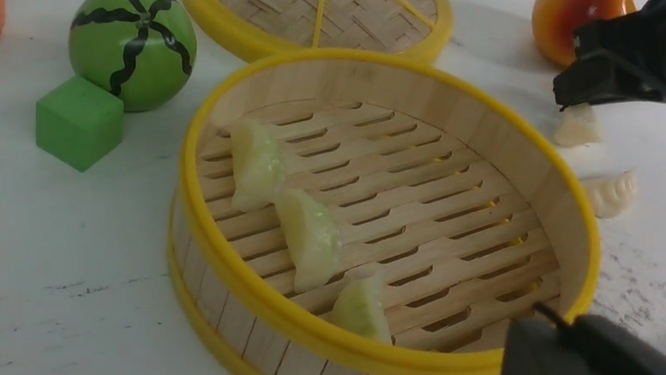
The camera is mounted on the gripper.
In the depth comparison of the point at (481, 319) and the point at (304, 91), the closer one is the point at (481, 319).
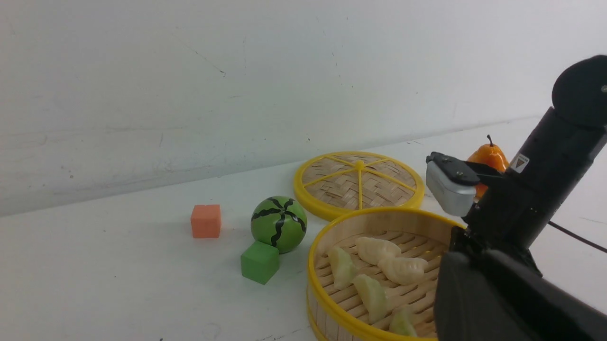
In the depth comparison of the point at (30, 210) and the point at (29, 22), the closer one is the point at (29, 22).
